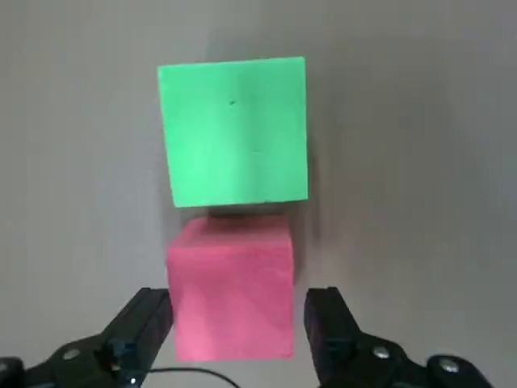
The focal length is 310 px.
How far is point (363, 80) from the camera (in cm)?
18.1
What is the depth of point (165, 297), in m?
0.131
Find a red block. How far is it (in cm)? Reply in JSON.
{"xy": [230, 266], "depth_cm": 14.5}
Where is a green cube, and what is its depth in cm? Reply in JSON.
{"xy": [234, 115], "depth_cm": 13.2}
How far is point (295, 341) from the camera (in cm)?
21.4
